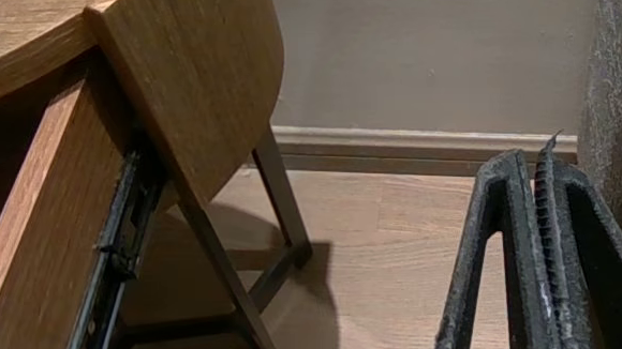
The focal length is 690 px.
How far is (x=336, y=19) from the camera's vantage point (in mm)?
865

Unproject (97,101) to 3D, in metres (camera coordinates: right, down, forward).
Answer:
(-0.107, -0.037, 0.389)

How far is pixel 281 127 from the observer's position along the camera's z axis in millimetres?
1040

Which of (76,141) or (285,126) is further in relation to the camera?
(285,126)

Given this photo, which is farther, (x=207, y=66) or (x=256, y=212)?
(x=256, y=212)

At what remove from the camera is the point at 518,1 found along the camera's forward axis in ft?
2.588

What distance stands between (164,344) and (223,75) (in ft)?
1.977

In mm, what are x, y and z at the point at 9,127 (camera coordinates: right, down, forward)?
(-177, -27, 465)

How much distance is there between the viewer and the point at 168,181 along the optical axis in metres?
0.450

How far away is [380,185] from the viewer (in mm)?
1056

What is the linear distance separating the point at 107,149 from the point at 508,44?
0.586 metres

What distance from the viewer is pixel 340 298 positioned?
3.109ft

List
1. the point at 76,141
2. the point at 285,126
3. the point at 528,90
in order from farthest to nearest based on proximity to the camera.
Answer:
the point at 285,126 > the point at 528,90 > the point at 76,141

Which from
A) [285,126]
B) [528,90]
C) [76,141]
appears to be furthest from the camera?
[285,126]

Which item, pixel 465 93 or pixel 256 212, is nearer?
pixel 465 93

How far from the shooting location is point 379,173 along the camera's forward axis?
107.2cm

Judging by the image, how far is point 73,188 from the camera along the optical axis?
0.370 metres

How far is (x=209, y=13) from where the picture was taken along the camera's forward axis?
41.3cm

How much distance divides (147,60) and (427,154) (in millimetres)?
681

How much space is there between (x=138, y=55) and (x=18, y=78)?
0.055 m

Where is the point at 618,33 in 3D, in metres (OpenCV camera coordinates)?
(0.244, -0.113, 0.514)

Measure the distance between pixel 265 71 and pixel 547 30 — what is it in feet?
1.530

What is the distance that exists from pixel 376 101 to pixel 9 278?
2.280ft
